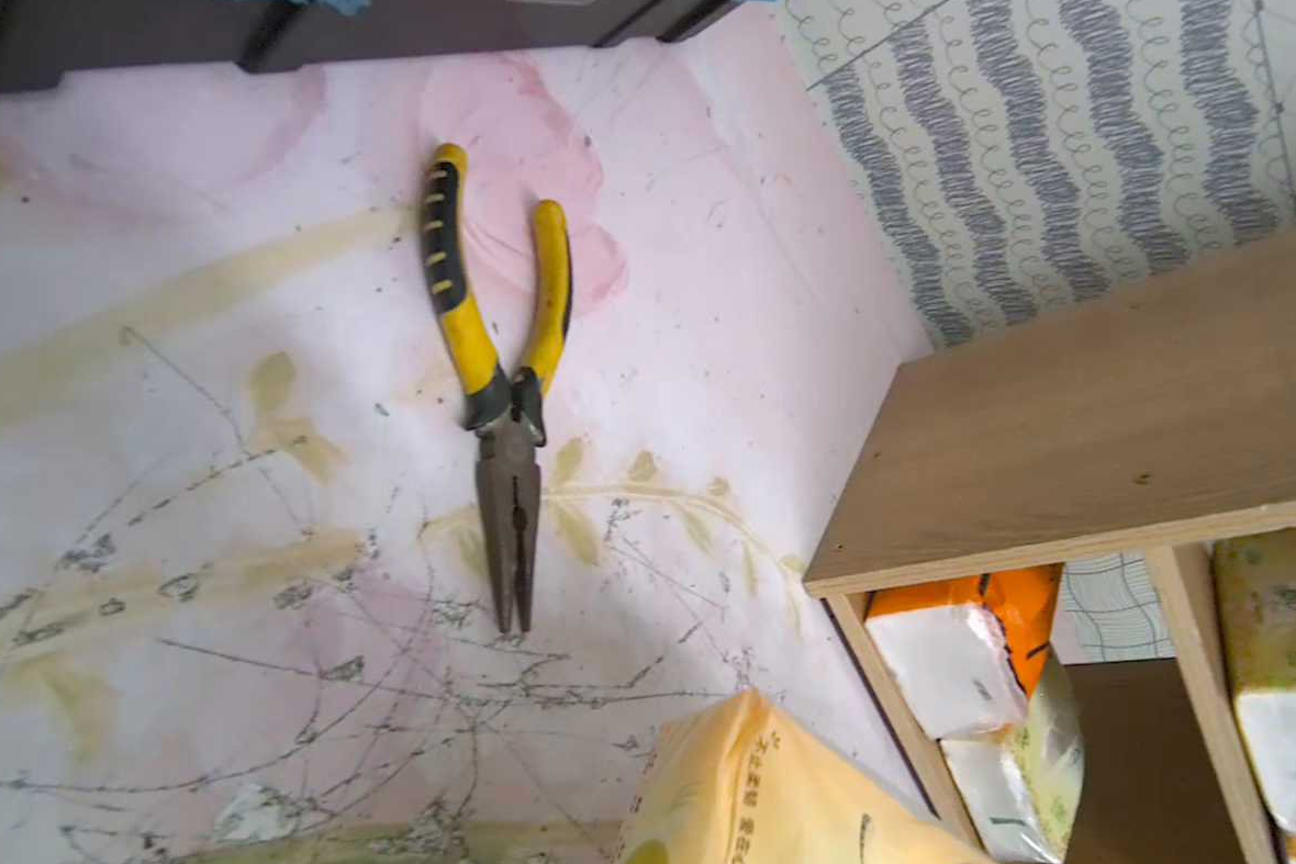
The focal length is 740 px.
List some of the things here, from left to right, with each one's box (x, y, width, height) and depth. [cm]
- yellow black pliers: [422, 144, 151, 489]; 26.2 cm
- wooden shelf: [825, 593, 157, 253]; 44.8 cm

